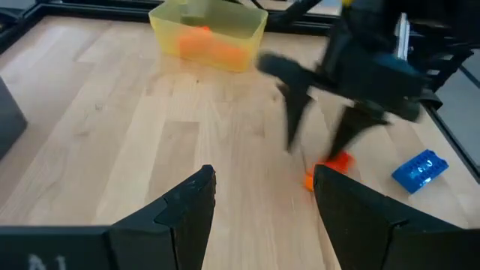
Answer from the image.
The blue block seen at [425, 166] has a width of 1.2 inches.
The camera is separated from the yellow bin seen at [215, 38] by 15.3 inches.
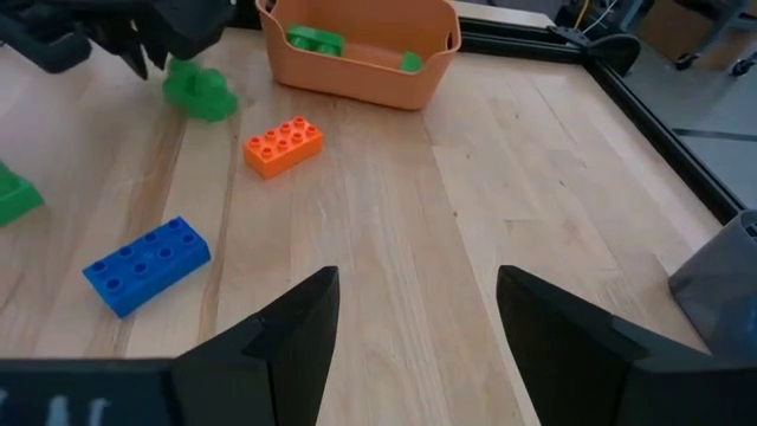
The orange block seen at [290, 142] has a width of 1.4 inches.
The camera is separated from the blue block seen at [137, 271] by 9.1 inches.
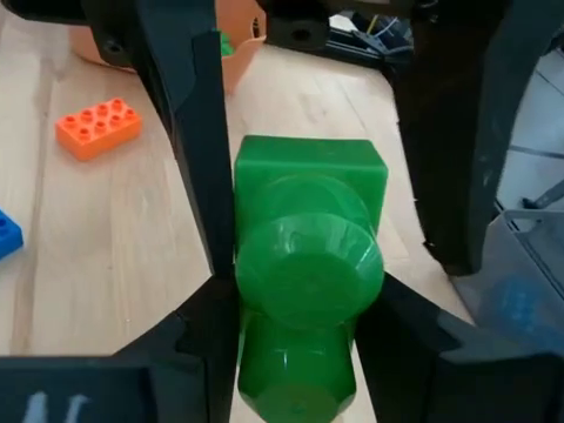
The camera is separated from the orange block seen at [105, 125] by 12.2 inches.
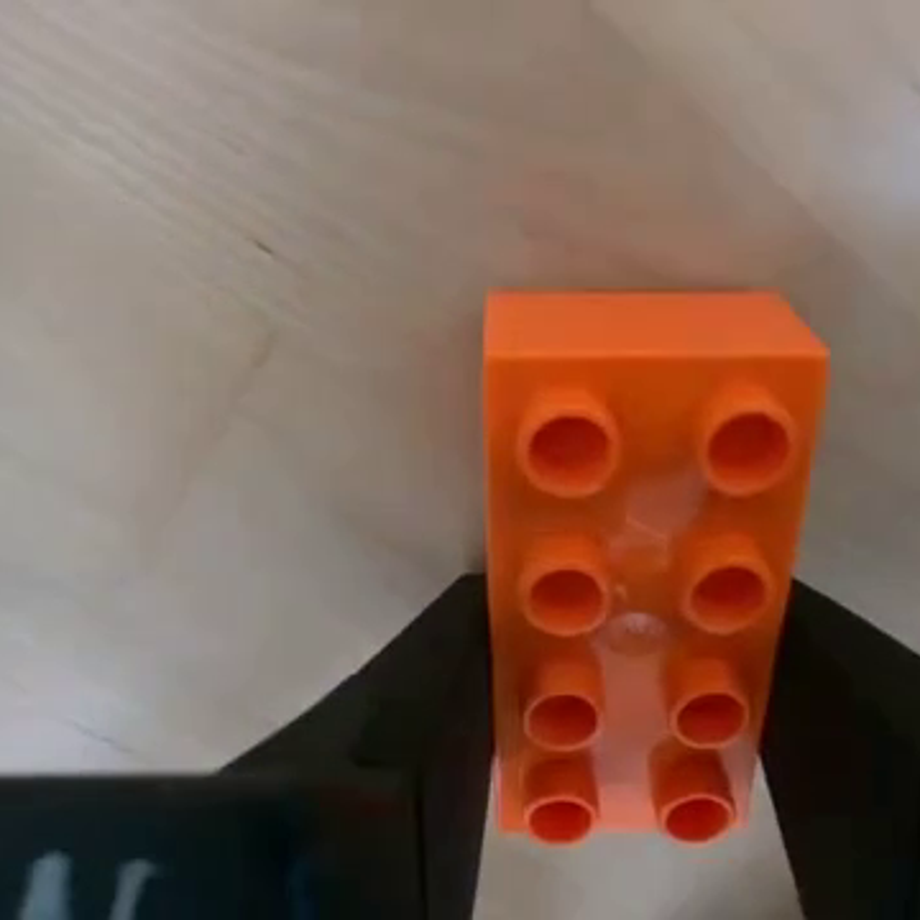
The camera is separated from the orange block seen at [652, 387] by 3.0 inches.
